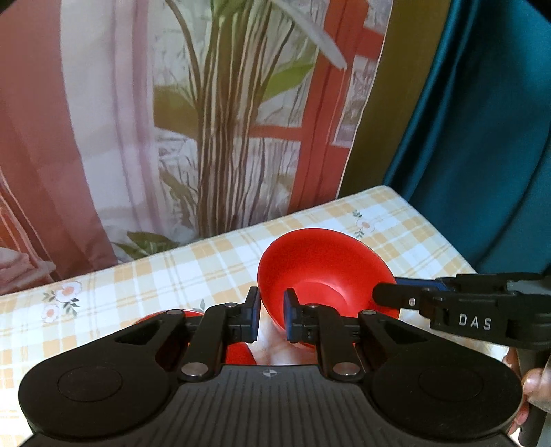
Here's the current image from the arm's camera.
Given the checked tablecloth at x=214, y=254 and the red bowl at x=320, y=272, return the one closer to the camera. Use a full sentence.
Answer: For the checked tablecloth at x=214, y=254 versus the red bowl at x=320, y=272, closer to the camera is the red bowl.
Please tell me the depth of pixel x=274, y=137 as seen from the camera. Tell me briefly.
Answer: The distance from the camera to pixel x=274, y=137 is 29.6 centimetres.
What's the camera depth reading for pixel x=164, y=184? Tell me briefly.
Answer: Pixel x=164, y=184 lies at roughly 27.9 centimetres from the camera.
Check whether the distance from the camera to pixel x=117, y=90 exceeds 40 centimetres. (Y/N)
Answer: N
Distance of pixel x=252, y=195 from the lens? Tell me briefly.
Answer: Pixel x=252, y=195 has a depth from the camera of 34.6 centimetres.
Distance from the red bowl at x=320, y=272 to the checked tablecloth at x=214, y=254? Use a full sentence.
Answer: distance from the checked tablecloth at x=214, y=254 to the red bowl at x=320, y=272 is roughly 12.7 centimetres
